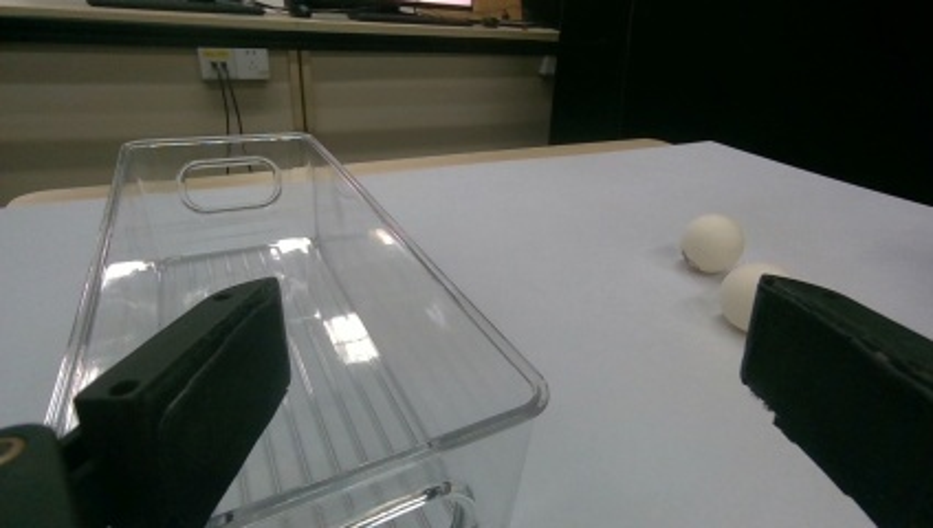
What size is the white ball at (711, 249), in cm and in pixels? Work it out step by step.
Real size ≈ 3.8 cm
Endpoints: (711, 214), (711, 271)
Size in the image = 271 - 214 = 57 px
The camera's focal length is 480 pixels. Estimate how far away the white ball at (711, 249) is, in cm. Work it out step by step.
Depth = focal length * real size / size in the image = 480 * 3.8 / 57 = 32.0 cm
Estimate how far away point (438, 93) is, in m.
1.595
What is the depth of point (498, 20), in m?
1.564
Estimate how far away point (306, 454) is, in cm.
17.5
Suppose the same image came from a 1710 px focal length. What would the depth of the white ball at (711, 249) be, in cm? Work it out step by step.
Depth = focal length * real size / size in the image = 1710 * 3.8 / 57 = 114.0 cm
